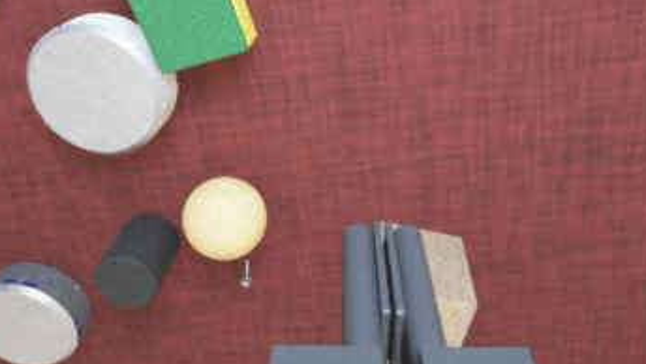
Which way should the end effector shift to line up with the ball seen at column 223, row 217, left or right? My answer: left.
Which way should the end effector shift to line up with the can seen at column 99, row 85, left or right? My answer: left.
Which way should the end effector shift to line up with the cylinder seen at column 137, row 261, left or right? My answer: left.
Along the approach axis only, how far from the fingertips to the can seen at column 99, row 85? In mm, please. 224 mm ahead.
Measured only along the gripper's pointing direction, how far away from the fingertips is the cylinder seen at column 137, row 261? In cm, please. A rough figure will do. Looks like 20 cm.
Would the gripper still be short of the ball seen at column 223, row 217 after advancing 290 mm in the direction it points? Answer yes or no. no
